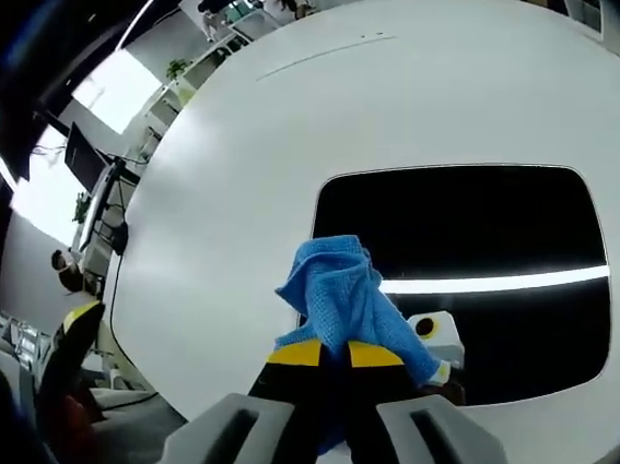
Where in the image can you see a white table?
(289, 114)
How much distance separates the camera from pixel (225, 74)? Use millimetres. No need to be exact.
619
At which pixel can you see a bright bar, and how far away, in millimetres?
(495, 282), 99 millimeters
